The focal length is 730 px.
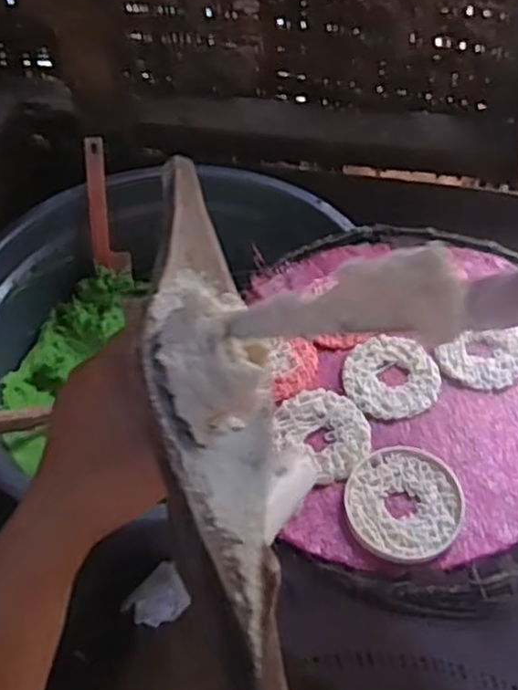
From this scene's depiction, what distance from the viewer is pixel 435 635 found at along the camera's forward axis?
0.650m

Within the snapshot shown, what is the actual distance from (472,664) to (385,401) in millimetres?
248

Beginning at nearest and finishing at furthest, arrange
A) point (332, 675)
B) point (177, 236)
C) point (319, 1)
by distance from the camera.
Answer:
1. point (177, 236)
2. point (332, 675)
3. point (319, 1)

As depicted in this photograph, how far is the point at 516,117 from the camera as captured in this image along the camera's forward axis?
86.8 centimetres

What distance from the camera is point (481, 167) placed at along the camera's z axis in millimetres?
935

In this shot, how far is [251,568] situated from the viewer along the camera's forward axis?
0.278 meters

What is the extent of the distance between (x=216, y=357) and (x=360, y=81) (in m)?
0.716

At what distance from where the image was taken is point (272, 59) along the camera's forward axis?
912 mm

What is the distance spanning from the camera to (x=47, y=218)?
773 millimetres

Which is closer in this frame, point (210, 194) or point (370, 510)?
point (370, 510)

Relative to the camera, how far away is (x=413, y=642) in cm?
64.9

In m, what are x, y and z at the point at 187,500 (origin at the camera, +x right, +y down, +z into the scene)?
(-0.027, 0.059, 0.279)

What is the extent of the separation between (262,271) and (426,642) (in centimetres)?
36.3

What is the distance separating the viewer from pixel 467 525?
0.530 m

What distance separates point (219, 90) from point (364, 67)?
0.197 m

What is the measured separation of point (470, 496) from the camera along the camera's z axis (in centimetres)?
54.4

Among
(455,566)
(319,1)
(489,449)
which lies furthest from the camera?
(319,1)

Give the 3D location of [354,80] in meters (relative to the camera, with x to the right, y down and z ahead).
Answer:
(0.121, -0.337, 0.909)

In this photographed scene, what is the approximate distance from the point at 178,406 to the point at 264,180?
52.1 centimetres

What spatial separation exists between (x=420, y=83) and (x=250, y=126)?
0.226 metres

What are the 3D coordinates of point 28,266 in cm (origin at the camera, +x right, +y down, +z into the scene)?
(-24.3, -8.3, 76.9)

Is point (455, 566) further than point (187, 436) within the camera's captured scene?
Yes

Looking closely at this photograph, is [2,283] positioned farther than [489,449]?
Yes
